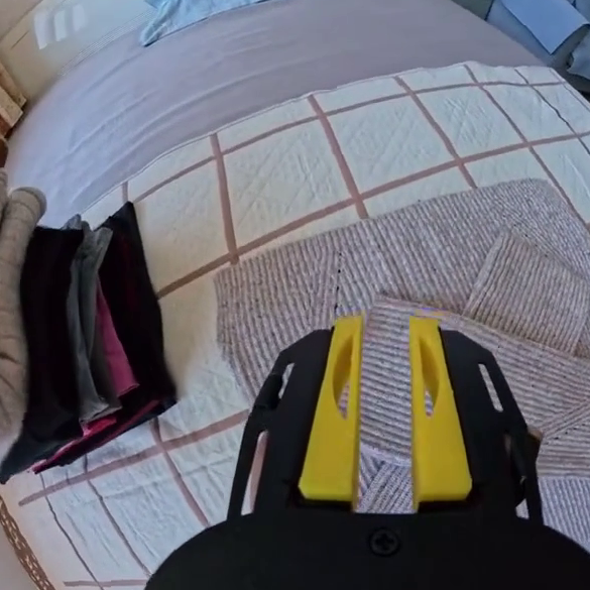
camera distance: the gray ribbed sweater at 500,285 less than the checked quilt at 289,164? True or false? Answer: true
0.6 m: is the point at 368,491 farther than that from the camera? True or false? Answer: false
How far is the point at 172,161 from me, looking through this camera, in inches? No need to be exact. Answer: That's 20 in.
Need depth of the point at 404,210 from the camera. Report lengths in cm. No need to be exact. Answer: The depth is 38 cm.
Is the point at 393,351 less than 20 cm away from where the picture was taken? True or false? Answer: false
